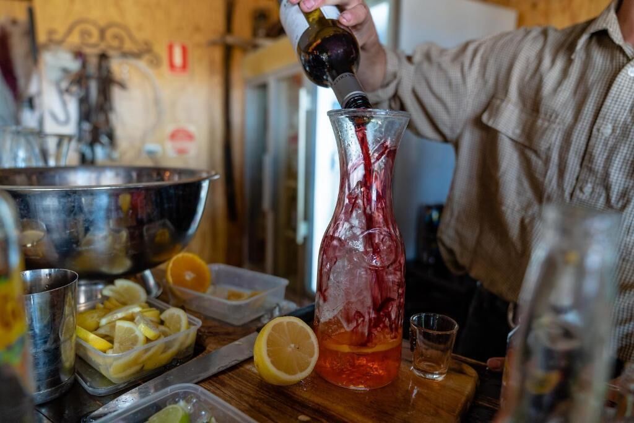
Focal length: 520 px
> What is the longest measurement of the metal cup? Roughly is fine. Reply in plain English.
The object referred to as the metal cup is roughly 12 centimeters long.
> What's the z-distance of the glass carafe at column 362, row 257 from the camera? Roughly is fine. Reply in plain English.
The glass carafe at column 362, row 257 appears at a camera distance of 49 centimeters.
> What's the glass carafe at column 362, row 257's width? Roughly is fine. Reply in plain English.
The glass carafe at column 362, row 257 is approximately 8 centimeters in width.
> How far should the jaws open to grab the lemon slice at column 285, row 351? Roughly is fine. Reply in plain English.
For the lemon slice at column 285, row 351, the width is 6 centimeters.
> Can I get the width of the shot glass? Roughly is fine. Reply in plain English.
The shot glass is roughly 4 centimeters across.
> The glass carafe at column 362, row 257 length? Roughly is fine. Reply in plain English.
At its longest, the glass carafe at column 362, row 257 measures roughly 26 centimeters.
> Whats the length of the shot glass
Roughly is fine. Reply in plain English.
The length of the shot glass is about 6 centimeters.
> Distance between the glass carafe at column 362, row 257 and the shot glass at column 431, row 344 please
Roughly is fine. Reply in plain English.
The distance separating the glass carafe at column 362, row 257 and the shot glass at column 431, row 344 is roughly 11 centimeters.
